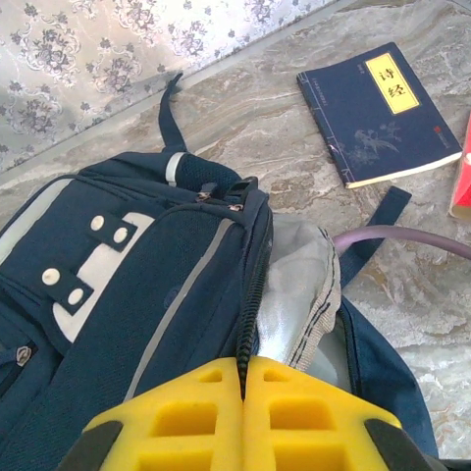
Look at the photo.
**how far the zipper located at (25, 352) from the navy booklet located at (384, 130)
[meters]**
roughly 0.430 m

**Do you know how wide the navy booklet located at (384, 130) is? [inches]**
roughly 5.2 in

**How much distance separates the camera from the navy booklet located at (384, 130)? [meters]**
roughly 0.445 m

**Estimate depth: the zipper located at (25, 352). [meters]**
roughly 0.314 m

